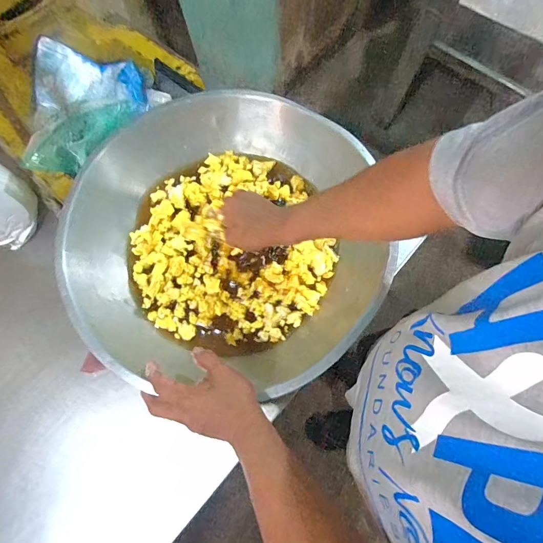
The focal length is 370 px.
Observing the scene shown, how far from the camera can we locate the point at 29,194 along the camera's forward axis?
2.154ft

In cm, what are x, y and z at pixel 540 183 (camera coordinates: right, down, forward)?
(19.1, -6.3, 26.3)

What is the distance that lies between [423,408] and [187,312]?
376 mm

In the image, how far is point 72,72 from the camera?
2.276ft

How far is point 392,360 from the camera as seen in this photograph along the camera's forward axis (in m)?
0.370

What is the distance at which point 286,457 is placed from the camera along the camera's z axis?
38.4 cm

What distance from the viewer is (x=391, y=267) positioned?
1.648ft

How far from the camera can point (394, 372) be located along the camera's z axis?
13.96 inches

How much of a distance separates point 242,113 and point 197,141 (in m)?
0.091

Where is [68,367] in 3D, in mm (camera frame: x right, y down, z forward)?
(-323, 153, 591)

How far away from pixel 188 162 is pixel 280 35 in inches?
45.85

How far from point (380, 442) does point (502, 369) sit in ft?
0.455

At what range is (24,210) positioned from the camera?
2.089 feet

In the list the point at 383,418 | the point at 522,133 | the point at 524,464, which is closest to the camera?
the point at 524,464

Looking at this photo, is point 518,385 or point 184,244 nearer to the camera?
point 518,385

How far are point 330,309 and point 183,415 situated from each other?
0.278 meters

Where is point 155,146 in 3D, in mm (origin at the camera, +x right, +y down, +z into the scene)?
(-198, -213, 631)

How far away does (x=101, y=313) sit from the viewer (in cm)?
52.0

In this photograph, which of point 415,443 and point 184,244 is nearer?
point 415,443

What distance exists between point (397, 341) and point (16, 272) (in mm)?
634

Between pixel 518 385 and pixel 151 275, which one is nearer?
pixel 518 385

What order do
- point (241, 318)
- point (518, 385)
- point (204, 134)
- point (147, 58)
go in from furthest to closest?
point (147, 58) → point (204, 134) → point (241, 318) → point (518, 385)

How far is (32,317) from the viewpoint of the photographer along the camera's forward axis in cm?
62.4
